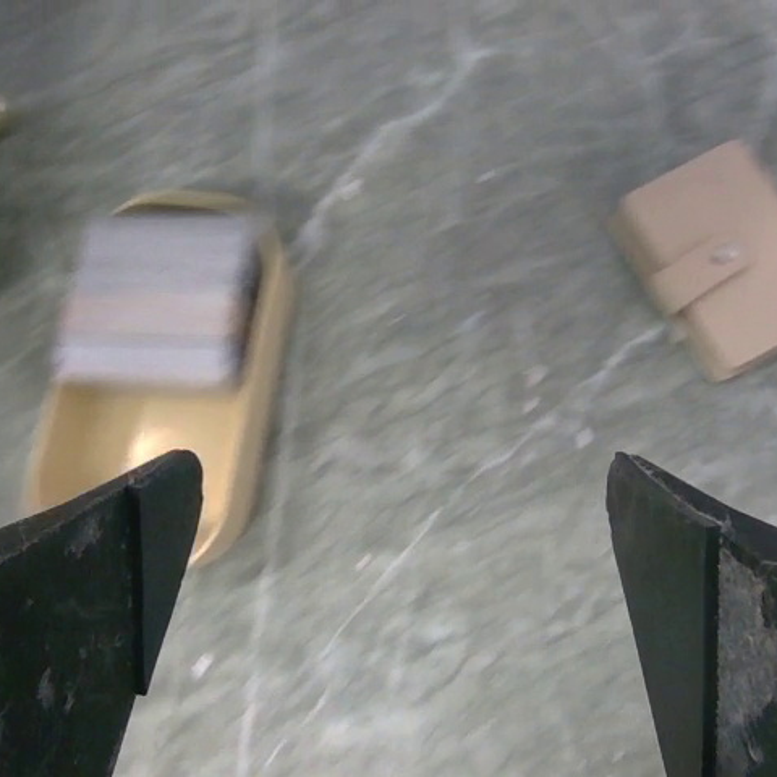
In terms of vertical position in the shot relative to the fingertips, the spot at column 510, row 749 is further down.
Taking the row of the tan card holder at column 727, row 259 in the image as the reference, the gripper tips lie below it.
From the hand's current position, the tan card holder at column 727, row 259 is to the right.
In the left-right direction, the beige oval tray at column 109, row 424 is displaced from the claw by 16.5 centimetres to the left.
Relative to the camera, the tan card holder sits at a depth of 34.9 centimetres.
